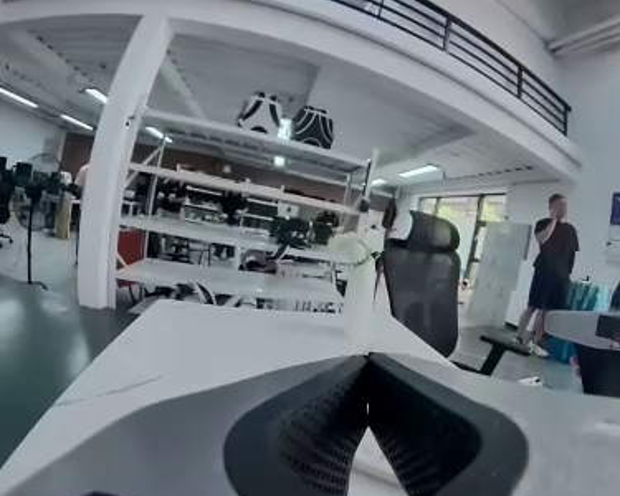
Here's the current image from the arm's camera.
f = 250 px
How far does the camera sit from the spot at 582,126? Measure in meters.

2.032 m

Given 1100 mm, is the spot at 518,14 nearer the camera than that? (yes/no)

no

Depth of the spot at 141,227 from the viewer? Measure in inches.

72.9 in

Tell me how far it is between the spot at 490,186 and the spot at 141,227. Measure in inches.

199.3 in

